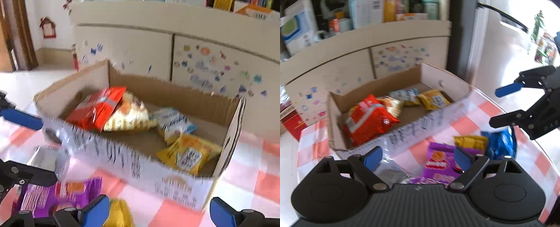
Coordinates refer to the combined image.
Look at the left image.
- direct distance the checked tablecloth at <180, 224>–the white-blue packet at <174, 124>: 15.9 cm
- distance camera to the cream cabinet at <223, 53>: 33.0 cm
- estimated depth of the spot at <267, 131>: 34.9 cm
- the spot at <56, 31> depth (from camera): 124.6 cm
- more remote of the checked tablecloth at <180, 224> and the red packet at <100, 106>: the red packet
